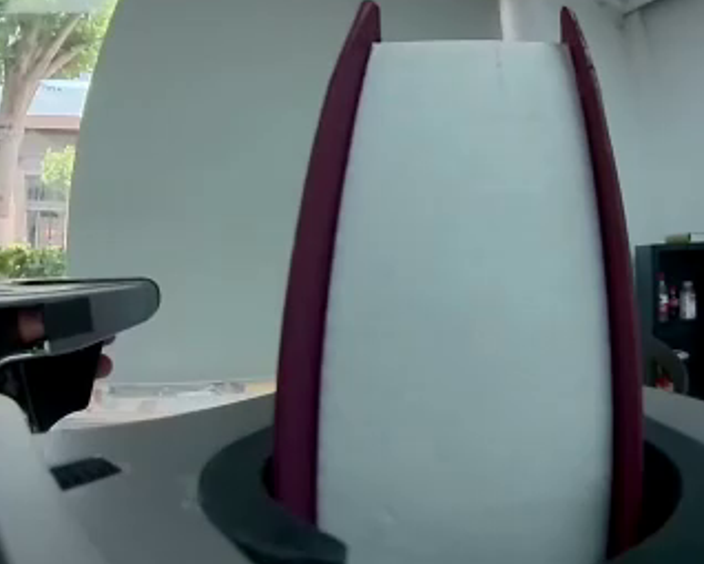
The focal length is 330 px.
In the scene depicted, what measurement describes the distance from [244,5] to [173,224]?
32.85 inches

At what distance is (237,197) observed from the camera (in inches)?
45.02

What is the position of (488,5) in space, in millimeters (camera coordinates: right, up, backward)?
(631, 1474, -1297)

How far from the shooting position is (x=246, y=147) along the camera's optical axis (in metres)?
1.130

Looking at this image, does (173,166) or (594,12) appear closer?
(173,166)

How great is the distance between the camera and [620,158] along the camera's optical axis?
4.436 ft

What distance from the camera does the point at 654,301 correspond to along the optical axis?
111.5 centimetres

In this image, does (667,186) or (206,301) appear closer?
(206,301)

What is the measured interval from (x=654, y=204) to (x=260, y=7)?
7.758 feet

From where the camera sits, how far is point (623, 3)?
1.198m

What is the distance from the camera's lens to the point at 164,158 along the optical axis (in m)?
1.072

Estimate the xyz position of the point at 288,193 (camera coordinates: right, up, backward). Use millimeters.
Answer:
(-228, 300, -1184)

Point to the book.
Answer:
(466, 270)

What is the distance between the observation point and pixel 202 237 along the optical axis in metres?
1.133

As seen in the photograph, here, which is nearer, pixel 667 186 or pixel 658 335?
pixel 658 335

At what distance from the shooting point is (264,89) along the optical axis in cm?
111.7

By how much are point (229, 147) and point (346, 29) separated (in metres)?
0.664

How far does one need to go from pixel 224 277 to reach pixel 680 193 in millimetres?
2347
